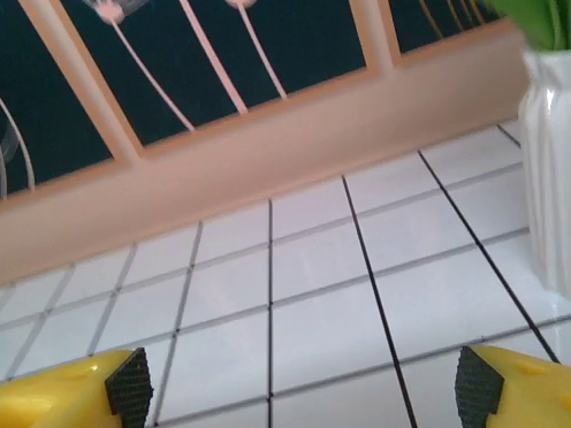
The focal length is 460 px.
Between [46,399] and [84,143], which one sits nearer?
[46,399]

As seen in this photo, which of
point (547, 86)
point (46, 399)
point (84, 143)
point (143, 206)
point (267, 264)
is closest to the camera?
point (46, 399)

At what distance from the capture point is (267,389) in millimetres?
357

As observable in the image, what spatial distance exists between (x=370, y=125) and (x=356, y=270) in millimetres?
235

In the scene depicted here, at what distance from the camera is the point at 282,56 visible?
54.4 cm

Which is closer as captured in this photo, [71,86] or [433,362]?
[433,362]

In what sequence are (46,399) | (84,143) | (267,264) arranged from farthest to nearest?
(84,143), (267,264), (46,399)

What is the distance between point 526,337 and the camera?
314 millimetres

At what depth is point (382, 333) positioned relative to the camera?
1.186 feet

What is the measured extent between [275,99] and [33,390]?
1.731 ft

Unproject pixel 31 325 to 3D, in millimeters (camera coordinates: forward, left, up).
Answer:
(556, 309, -135)

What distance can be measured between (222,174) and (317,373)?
1.116 feet

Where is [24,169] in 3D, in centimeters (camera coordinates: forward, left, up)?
(61.6, 35.3, 6.0)

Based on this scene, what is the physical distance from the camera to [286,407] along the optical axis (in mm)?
337

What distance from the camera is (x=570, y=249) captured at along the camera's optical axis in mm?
301

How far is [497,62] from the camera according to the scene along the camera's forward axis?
0.55m

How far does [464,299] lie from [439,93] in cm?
30.9

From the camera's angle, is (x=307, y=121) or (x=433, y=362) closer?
(x=433, y=362)

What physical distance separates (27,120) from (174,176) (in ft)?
0.64

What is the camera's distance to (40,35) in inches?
20.68

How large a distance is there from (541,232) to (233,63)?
39.0cm

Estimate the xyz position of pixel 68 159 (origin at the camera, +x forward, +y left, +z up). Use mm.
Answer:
(609, 290, 73)

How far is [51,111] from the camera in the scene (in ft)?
1.88
